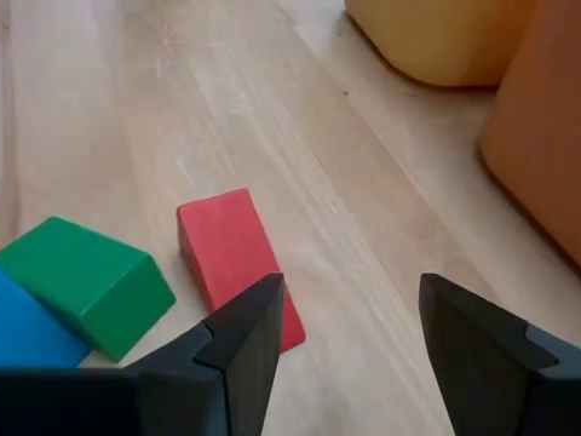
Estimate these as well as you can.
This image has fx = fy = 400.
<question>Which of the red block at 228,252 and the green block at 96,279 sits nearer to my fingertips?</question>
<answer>red block</answer>
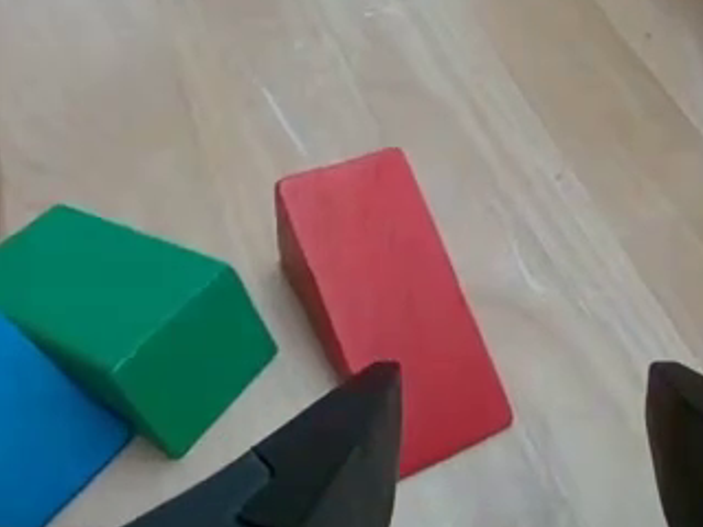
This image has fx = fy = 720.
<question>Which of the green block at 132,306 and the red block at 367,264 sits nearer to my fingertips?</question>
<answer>red block</answer>
